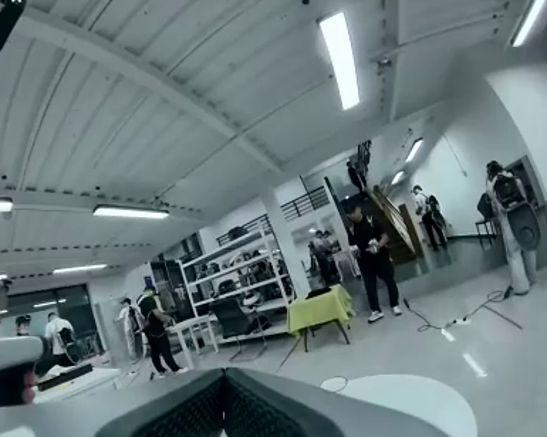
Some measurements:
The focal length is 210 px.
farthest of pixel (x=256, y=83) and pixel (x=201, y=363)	pixel (x=201, y=363)
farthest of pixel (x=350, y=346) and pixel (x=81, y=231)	pixel (x=81, y=231)
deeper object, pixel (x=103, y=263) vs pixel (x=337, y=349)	pixel (x=103, y=263)
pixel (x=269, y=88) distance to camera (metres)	3.09
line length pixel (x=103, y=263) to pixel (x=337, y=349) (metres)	6.86
